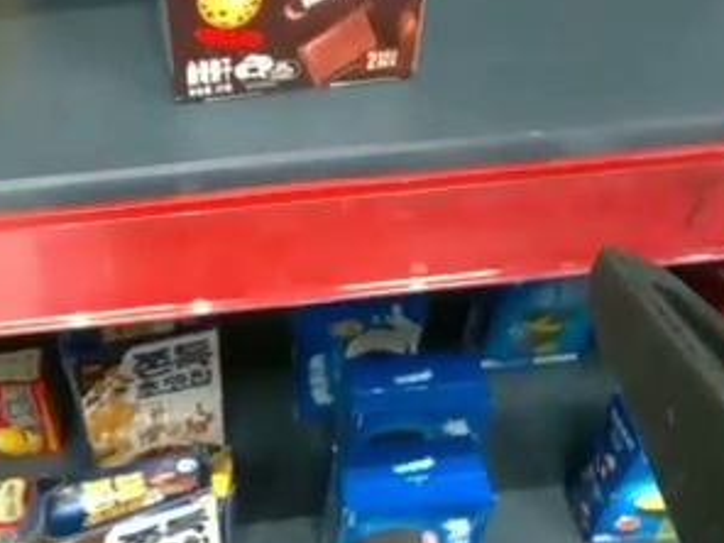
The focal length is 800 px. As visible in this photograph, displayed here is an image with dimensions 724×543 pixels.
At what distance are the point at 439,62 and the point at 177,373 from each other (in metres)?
0.32

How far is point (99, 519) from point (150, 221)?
257mm

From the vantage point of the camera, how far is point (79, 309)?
260 millimetres

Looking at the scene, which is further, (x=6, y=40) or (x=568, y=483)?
(x=568, y=483)

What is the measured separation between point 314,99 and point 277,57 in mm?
20

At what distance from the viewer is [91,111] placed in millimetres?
284

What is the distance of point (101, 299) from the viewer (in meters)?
0.26

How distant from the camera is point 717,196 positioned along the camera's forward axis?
1.025 ft

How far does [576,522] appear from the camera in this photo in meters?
0.67

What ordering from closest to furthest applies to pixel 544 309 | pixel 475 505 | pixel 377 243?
pixel 377 243, pixel 475 505, pixel 544 309

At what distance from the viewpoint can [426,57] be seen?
32.9 cm

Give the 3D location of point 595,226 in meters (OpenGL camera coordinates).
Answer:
(0.079, 0.015, -0.303)

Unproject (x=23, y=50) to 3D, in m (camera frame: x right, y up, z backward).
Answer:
(-0.135, 0.089, -0.313)

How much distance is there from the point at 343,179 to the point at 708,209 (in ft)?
0.43

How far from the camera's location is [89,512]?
0.44 m

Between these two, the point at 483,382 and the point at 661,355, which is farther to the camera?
the point at 483,382

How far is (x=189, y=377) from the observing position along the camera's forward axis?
560mm

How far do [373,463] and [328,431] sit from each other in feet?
0.57

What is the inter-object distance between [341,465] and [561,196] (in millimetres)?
287

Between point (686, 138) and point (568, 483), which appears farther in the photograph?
point (568, 483)

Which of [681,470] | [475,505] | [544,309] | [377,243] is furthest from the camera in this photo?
[544,309]

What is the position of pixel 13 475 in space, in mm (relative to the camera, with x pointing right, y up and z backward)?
(-262, -155, -578)

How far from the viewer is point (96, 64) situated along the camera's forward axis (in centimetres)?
30.8
